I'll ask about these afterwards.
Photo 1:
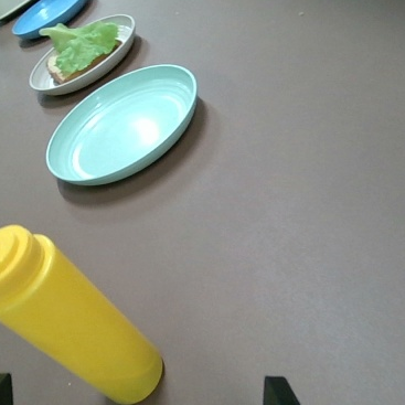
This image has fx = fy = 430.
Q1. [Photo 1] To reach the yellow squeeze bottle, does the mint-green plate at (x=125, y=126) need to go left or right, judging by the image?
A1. left

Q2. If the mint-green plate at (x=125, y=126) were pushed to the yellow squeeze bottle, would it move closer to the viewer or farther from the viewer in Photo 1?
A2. closer

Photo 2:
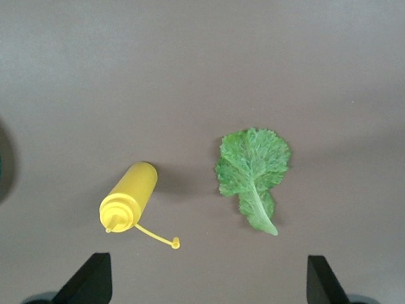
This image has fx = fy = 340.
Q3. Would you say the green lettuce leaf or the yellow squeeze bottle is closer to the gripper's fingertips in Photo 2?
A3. the yellow squeeze bottle

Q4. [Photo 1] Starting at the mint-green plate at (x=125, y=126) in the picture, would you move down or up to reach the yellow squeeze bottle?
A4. down

